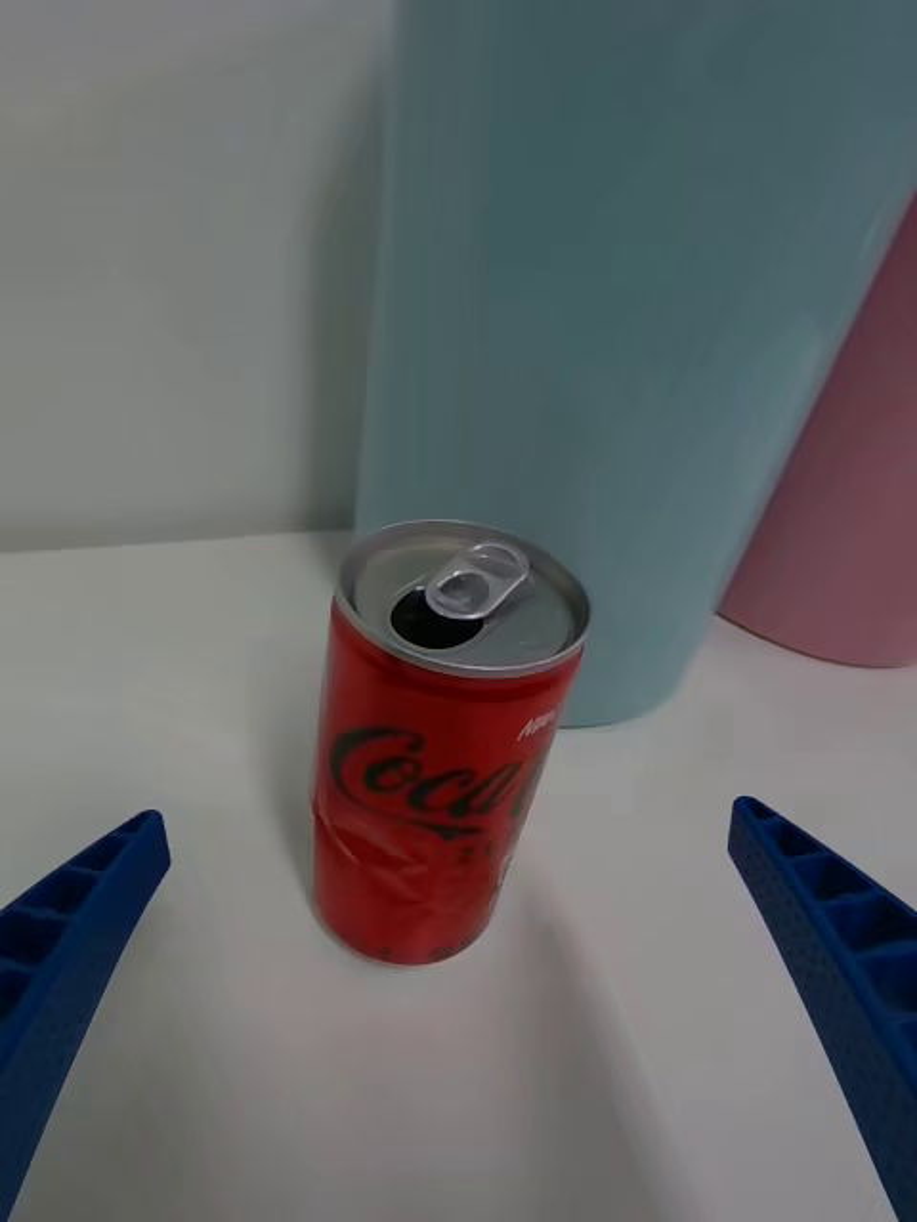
Give me the range from the camera to the red can.
5.7 in
The red can — how wide is it in reality?
1.9 in
Okay, and how long is the red can?
4.4 in
